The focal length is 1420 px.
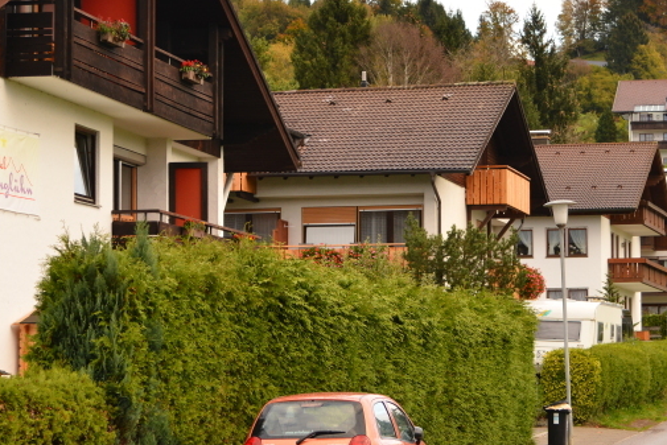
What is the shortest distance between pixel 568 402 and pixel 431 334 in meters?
7.75

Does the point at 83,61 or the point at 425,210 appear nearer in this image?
the point at 83,61

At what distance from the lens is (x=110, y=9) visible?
25.3 meters

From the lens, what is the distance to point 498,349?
27.3 m

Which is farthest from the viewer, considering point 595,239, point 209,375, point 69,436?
point 595,239

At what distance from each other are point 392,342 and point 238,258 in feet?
14.6

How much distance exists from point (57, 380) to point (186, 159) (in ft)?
52.7

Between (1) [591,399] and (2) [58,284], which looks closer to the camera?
(2) [58,284]

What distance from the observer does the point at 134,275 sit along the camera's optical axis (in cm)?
1597

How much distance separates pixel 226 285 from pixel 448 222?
23497 millimetres

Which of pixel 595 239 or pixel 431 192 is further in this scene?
pixel 595 239

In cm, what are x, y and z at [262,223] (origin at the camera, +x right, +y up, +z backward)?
(-205, -4, -4091)

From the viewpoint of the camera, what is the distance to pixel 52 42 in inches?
902

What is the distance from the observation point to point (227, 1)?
27.1m

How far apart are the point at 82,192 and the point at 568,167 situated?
42.4m

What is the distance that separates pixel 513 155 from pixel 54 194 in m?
24.4

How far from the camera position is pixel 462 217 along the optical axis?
42.8 meters

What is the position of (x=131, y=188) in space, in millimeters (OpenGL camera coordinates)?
(-4117, 698, -28988)

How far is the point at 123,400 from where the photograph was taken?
15.8 metres

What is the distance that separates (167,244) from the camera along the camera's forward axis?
1812 cm

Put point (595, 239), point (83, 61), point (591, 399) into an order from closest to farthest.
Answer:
point (83, 61)
point (591, 399)
point (595, 239)

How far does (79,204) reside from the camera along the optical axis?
25392 millimetres

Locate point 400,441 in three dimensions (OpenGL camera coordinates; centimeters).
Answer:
(79, -257, -1656)
